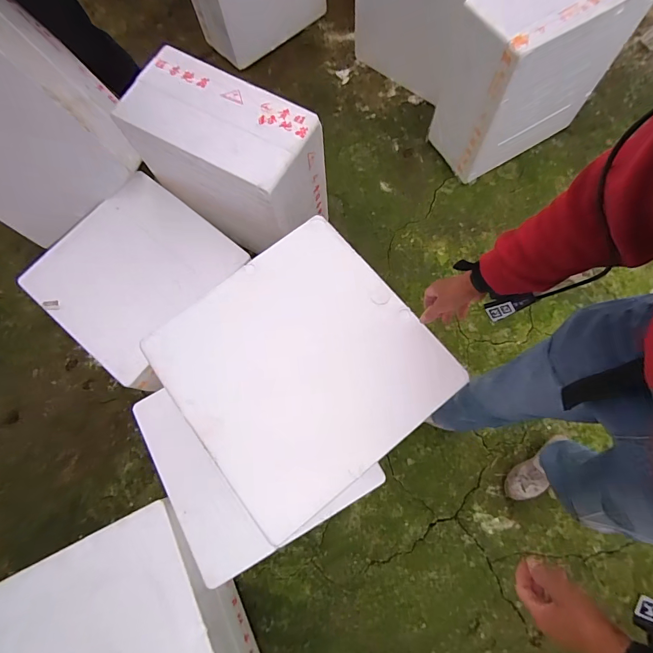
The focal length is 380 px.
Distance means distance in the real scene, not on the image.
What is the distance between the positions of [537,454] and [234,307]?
3.166 ft

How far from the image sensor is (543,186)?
1.377 m

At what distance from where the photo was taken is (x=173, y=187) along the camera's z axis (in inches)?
44.34

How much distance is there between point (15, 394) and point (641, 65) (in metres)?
2.629

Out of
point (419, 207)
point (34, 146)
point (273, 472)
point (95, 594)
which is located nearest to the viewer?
point (273, 472)

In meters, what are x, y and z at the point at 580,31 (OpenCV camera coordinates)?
(0.643, -0.745, 0.955)

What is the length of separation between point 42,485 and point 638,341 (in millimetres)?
1568

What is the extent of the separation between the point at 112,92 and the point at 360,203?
85.2cm

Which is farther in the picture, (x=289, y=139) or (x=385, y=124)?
(x=385, y=124)

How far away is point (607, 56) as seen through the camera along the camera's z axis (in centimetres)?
110.7

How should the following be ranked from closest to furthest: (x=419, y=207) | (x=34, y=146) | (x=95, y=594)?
(x=95, y=594) → (x=34, y=146) → (x=419, y=207)

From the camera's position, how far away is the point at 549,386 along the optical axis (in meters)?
0.583

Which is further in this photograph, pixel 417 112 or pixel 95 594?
pixel 417 112

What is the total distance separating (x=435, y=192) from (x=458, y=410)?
85.1cm

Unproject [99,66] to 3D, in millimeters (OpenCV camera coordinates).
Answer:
(-681, -780, 1133)

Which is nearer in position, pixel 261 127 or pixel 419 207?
pixel 261 127

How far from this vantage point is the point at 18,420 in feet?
4.126

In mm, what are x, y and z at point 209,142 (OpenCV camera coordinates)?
(-273, -429, 882)

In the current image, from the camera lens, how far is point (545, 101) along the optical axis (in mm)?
1156

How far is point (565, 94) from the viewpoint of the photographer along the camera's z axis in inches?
46.44

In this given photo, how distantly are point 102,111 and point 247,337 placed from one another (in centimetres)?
82.5

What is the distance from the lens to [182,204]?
1155 mm

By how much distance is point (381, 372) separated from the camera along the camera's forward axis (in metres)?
0.734
